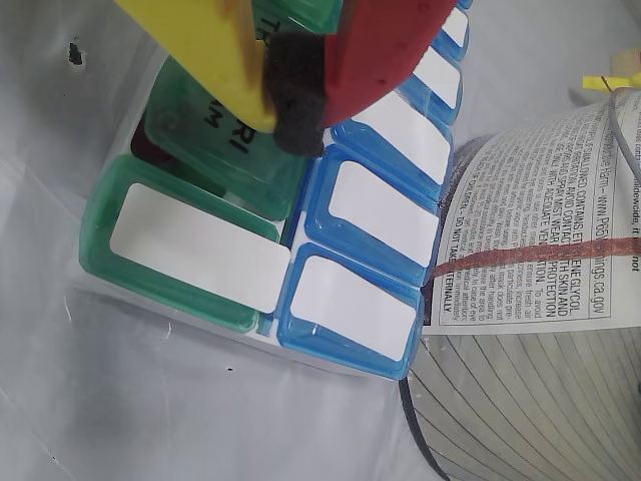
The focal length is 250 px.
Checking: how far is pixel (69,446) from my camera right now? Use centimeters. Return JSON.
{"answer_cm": 12.9}
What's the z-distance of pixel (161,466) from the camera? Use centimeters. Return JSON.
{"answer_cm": 14.2}
